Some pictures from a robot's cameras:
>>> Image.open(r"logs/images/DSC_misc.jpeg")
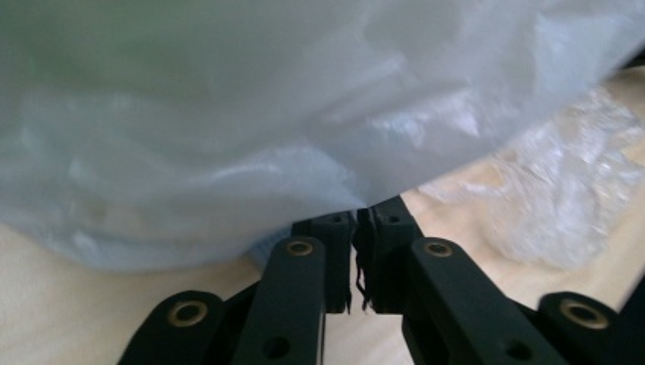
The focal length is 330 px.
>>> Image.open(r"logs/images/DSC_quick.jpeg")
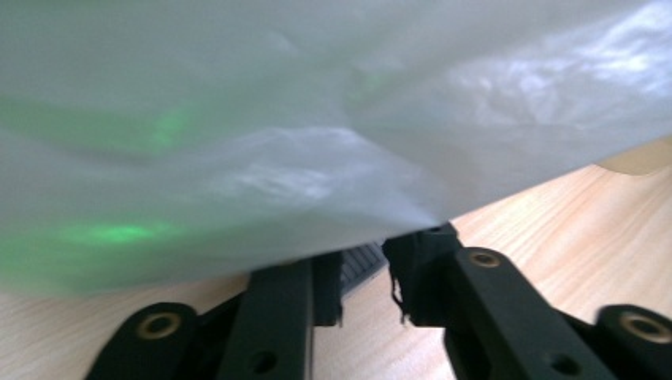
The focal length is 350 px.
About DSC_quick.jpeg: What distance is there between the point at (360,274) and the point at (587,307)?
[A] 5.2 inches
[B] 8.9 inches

A

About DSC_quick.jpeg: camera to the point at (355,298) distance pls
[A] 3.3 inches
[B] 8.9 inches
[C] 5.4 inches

C

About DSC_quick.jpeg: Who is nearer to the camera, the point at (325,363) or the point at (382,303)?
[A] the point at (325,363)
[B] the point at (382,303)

A

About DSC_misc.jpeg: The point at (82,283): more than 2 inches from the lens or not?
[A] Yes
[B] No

A

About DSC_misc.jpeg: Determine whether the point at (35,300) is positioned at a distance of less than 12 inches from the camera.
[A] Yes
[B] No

A

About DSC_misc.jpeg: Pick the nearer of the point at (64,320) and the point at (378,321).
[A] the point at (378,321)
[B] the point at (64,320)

B

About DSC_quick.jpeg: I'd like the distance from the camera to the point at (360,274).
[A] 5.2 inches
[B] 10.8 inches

A

